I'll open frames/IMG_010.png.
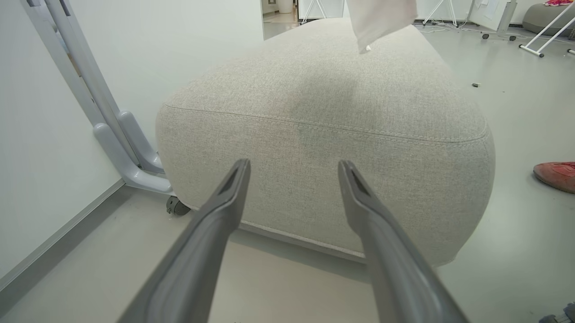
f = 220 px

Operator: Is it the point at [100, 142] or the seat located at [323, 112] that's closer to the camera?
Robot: It looks like the seat located at [323, 112] is nearer.
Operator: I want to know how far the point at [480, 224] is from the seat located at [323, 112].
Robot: Straight line: 496 mm.
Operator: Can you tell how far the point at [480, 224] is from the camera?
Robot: The depth is 495 mm.
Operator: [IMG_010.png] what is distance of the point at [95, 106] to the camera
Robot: Roughly 492 mm.
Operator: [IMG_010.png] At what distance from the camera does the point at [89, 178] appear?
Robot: 500 mm from the camera.
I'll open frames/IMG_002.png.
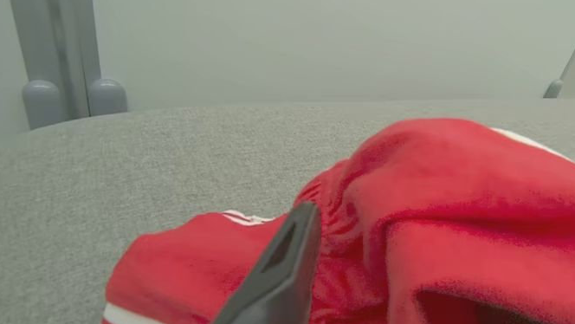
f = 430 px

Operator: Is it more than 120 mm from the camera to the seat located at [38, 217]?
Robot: Yes.
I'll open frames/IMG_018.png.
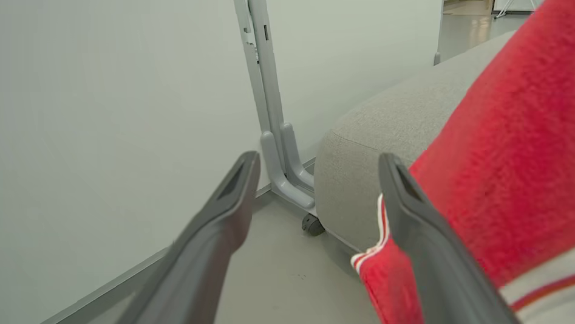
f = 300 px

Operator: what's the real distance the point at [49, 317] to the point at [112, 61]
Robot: approx 485 mm
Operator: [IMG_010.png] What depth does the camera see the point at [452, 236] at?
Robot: Approximately 283 mm.
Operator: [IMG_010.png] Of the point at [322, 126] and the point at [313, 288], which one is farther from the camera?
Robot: My answer is the point at [313, 288].
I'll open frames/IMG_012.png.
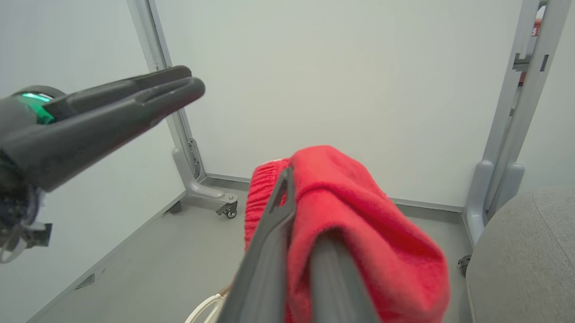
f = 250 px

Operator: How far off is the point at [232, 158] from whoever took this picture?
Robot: Looks like 921 mm.
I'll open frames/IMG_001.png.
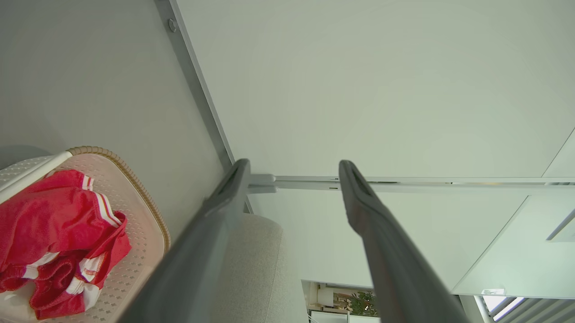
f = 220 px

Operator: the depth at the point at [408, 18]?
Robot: Looks like 504 mm.
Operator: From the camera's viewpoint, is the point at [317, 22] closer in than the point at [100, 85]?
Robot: No.
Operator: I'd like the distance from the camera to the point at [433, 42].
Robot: Around 523 mm.
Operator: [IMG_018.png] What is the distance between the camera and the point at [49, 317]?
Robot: Roughly 577 mm.
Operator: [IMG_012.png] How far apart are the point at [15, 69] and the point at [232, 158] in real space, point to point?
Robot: Around 596 mm.
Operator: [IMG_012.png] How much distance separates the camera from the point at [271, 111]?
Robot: 767 mm from the camera.
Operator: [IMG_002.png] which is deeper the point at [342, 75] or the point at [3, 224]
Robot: Looks like the point at [342, 75].
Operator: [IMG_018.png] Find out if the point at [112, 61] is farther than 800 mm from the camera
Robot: No.
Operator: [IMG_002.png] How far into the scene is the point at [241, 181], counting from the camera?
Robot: Depth: 227 mm.
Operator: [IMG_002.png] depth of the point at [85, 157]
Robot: Roughly 243 mm.
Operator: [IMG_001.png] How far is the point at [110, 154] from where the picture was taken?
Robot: About 312 mm from the camera.
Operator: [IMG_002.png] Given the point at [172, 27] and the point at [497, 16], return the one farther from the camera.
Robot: The point at [497, 16], by depth.
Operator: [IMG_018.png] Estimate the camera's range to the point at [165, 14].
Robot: The camera is 539 mm from the point at [165, 14].
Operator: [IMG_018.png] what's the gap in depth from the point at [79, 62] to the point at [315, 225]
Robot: The gap is 249 mm.
